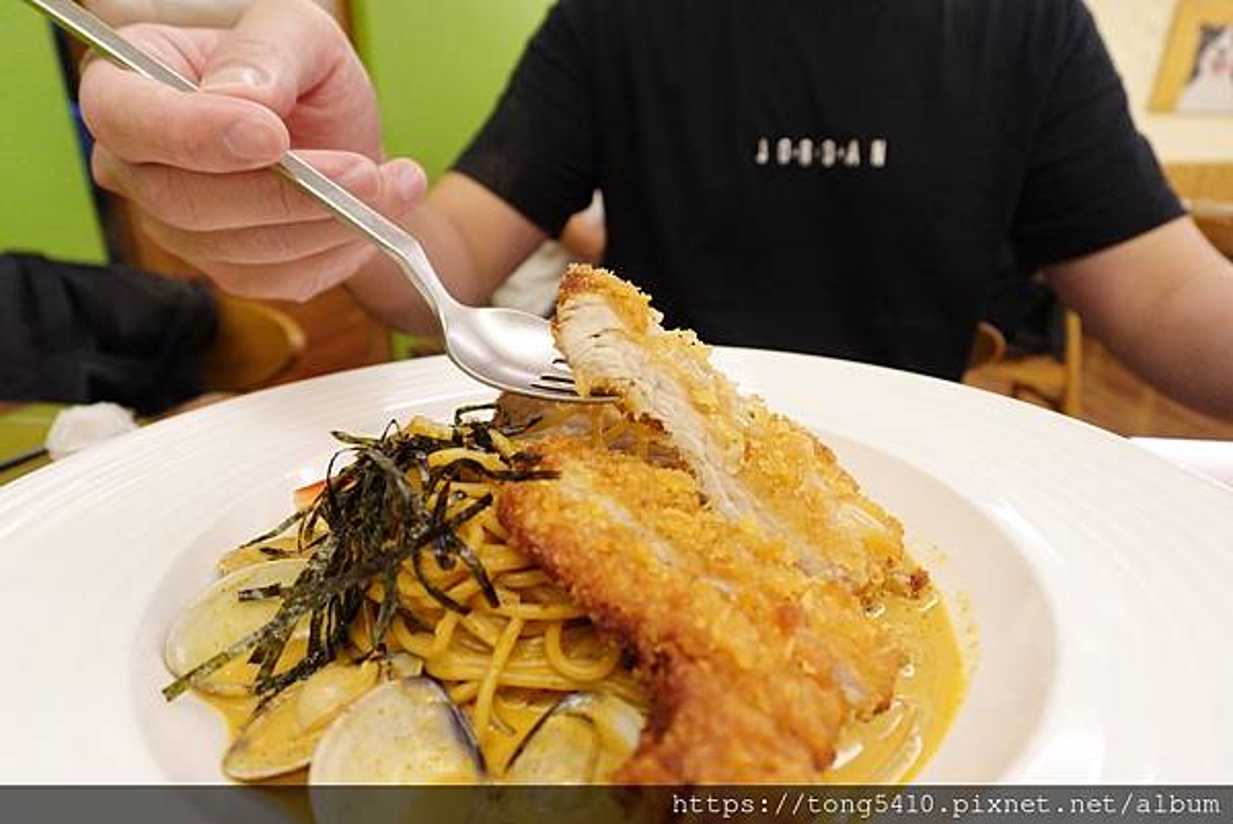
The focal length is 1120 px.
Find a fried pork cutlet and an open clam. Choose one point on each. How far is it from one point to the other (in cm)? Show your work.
Fried pork cutlet: pixel (701, 619), depth: about 24.5 cm
Open clam: pixel (399, 740), depth: about 25.0 cm
Offset across the image: about 7.2 cm
Depth offset = 25.0 - 24.5 = 0.5 cm
Distance = sqrt(offset across the image^2 + depth offset^2) = sqrt(7.2^2 + 0.5^2) = 7.2 cm
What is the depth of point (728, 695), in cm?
23.1
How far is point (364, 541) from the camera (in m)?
0.294
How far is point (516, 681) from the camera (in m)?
0.286
